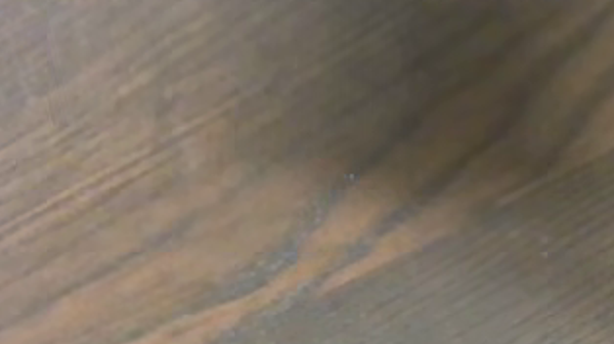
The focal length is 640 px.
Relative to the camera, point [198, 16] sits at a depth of 29 cm.
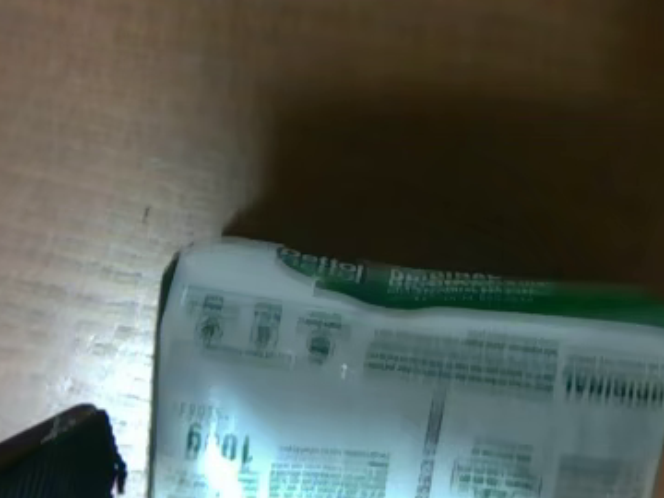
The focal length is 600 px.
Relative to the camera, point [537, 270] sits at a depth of 12 cm.
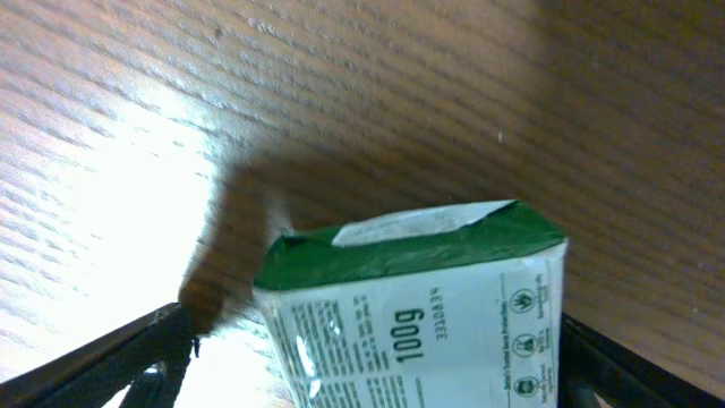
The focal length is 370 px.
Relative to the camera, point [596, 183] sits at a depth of 8 cm.
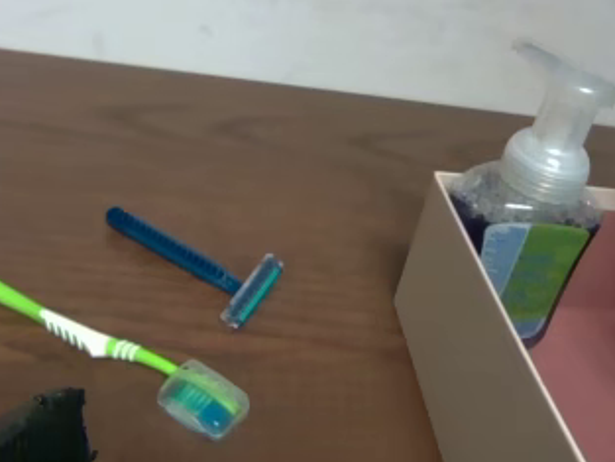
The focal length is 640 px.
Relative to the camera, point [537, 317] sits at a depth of 35 cm.
